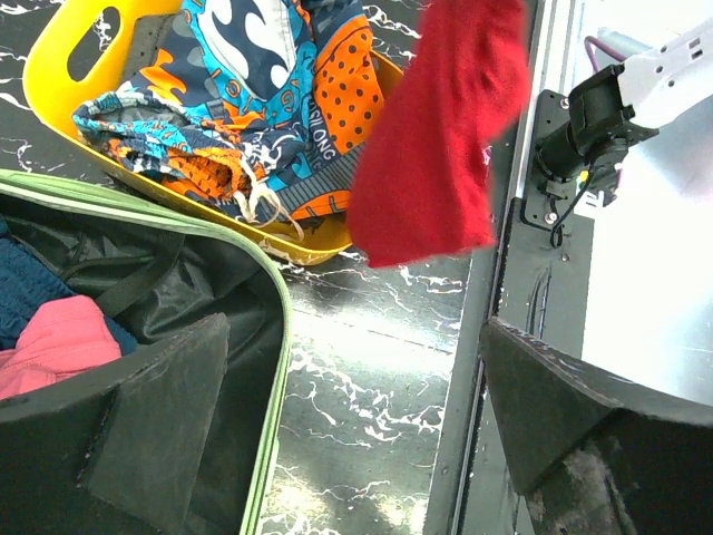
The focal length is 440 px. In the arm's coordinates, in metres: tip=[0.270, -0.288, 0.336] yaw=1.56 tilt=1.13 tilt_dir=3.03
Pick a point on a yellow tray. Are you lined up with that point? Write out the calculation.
Yellow tray: pixel (56, 50)
Spot straight below the gripper: (289, 364)
Gap right in the image ≈ -0.217 m
Gap up in the image ≈ 0.249 m
Image right, in the arm's axes = (cos(yaw), sin(yaw)) = (cos(1.56), sin(1.56)) = (0.011, 1.000)
Image up, in the arm's axes = (-sin(yaw), cos(yaw)) = (-1.000, 0.011)
Move = gap right × image right + gap up × image up = -0.217 × (0.011, 1.000) + 0.249 × (-1.000, 0.011) = (-0.251, -0.214) m
New position = tip + move = (0.270, -0.288) + (-0.251, -0.214) = (0.019, -0.502) m
Distance to move = √((-0.251)² + (-0.214)²) = 0.330 m
Lined up (within 0.02 m)? 0.330 ≥ 0.02, so no
